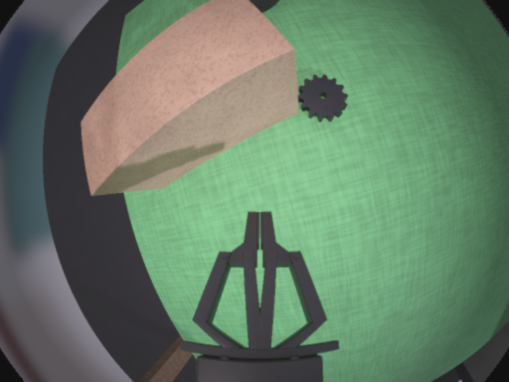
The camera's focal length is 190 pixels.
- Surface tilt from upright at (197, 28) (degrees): 90
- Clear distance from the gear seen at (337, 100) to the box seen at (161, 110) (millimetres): 5
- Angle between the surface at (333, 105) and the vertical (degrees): 90
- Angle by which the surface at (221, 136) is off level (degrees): 90
